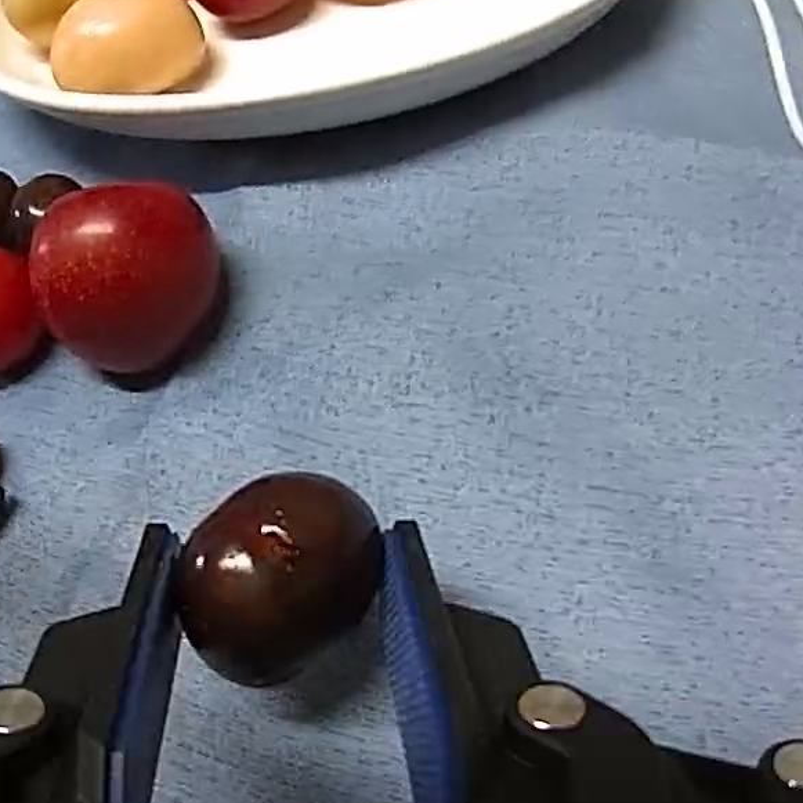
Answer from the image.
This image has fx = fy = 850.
1. Using clock directions with 12 straight ahead, is the red apple near x=123, y=263 nearer 9 o'clock or 3 o'clock for someone behind the camera facing the same way?
9 o'clock
2. If the red apple near x=123, y=263 and the dark fruit near x=284, y=568 are sorted by x with reverse=True, which ends up last, the dark fruit near x=284, y=568 or the red apple near x=123, y=263?
the red apple
3. Suppose one were moved onto the camera's line of sight to the other, both keeping their distances. Which of the dark fruit near x=284, y=568 or the red apple near x=123, y=263 would do the blocking?
the dark fruit
4. A laser rangefinder at the camera fires one pulse that strikes both the dark fruit near x=284, y=568 and the red apple near x=123, y=263. Does the reflection off the dark fruit near x=284, y=568 come back later?
no
